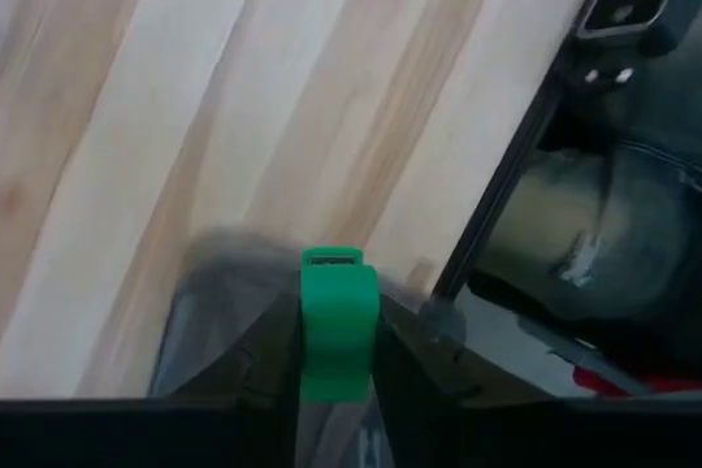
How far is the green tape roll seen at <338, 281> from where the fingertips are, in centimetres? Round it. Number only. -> 2
